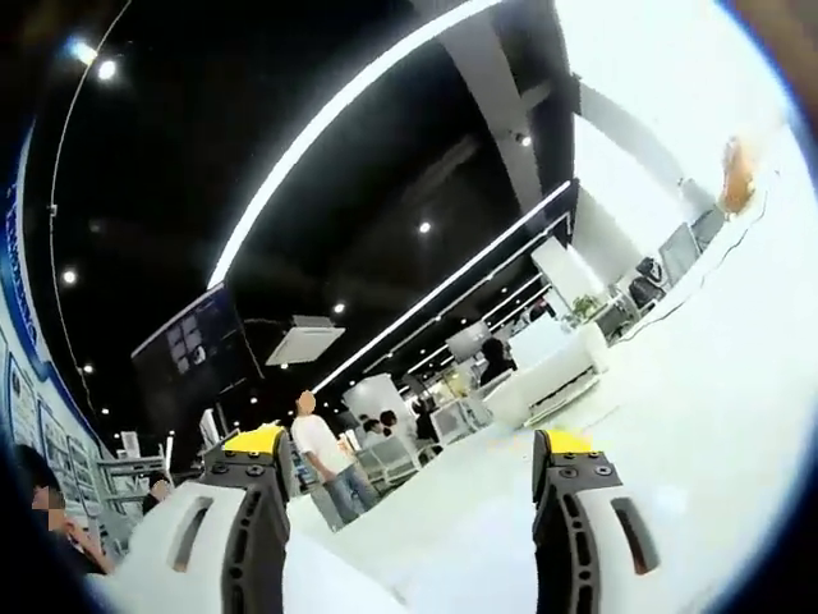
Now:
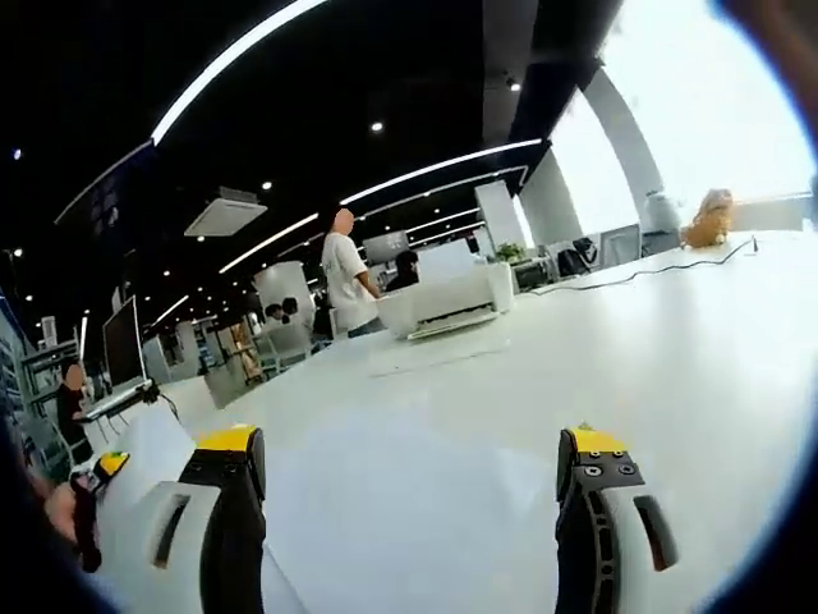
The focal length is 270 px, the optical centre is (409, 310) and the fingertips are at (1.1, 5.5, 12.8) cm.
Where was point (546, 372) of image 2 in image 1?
[661, 419]
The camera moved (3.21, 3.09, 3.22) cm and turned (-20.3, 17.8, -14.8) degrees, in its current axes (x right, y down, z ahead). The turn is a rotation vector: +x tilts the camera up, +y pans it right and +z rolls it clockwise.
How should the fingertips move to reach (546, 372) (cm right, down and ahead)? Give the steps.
Match in image 1: (661, 419)
Lens distortion: too large to triangulate
Depth by eye ≈ 32.0 cm
Right of the camera ≈ 18.2 cm
Down from the camera ≈ 8.3 cm
Offset = (right, down, depth) − fingertips = (18.2, 8.3, 32.0) − (1.1, 5.5, 12.8) = (17.1, 2.8, 19.2) cm
Between the fingers? no
